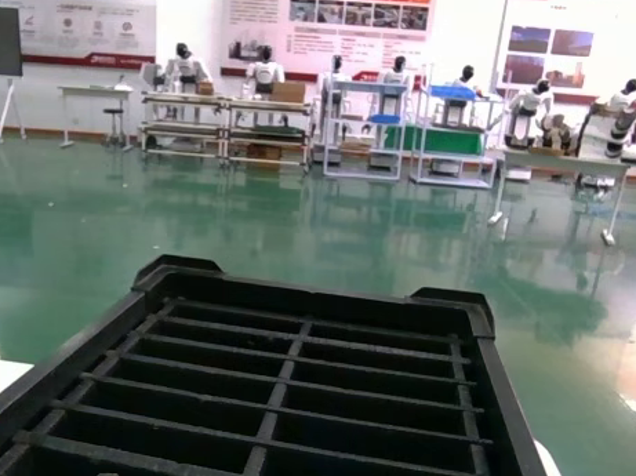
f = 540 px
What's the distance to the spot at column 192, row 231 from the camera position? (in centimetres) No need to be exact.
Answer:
Roughly 374 centimetres from the viewpoint.
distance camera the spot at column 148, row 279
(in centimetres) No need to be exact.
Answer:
Its depth is about 52 centimetres.
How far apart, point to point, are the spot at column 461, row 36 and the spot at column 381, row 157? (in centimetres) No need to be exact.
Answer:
Estimated: 176 centimetres.
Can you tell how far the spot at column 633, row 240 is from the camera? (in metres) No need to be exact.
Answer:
Looks like 4.69 metres.
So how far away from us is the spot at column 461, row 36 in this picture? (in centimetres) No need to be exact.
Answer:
The depth is 661 centimetres.
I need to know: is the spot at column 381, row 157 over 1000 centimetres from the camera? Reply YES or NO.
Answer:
NO
